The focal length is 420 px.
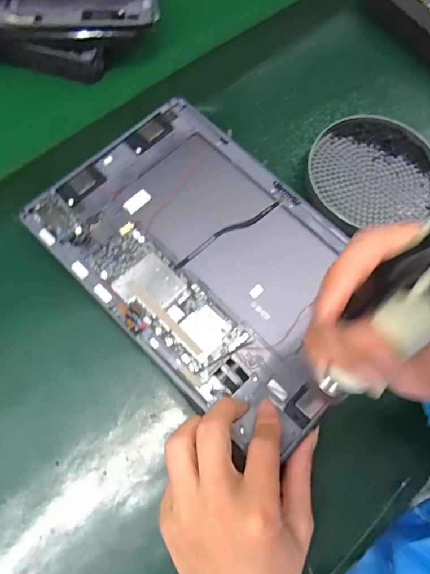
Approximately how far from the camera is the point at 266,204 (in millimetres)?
337

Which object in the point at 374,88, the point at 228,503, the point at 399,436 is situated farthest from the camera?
the point at 374,88

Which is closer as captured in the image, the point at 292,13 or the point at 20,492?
the point at 20,492

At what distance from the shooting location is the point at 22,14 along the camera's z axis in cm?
37.2

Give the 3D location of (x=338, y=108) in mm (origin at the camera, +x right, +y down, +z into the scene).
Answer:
(117, -168, 404)

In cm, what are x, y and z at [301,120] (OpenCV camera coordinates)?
(8.0, -15.4, 39.7)

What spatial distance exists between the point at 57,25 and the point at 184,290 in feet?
0.86

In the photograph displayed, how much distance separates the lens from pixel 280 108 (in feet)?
1.31

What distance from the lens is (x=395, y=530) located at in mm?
308

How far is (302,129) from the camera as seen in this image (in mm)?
394

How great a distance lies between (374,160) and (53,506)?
37.0 cm

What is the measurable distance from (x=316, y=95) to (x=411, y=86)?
9.4 centimetres

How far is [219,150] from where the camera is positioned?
34.9 cm

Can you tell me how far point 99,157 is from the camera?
34.1cm

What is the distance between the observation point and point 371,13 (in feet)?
1.39

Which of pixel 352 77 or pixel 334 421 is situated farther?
pixel 352 77

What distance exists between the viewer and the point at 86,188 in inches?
12.99

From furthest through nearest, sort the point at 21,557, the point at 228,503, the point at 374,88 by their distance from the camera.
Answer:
the point at 374,88 > the point at 21,557 > the point at 228,503

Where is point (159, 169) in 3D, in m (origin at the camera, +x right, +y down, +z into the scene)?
(-0.044, -0.094, 0.342)

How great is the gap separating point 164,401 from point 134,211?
14.5 centimetres

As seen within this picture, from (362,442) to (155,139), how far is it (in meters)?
0.29

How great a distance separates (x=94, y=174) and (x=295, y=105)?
0.661ft

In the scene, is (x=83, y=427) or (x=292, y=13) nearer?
(x=83, y=427)
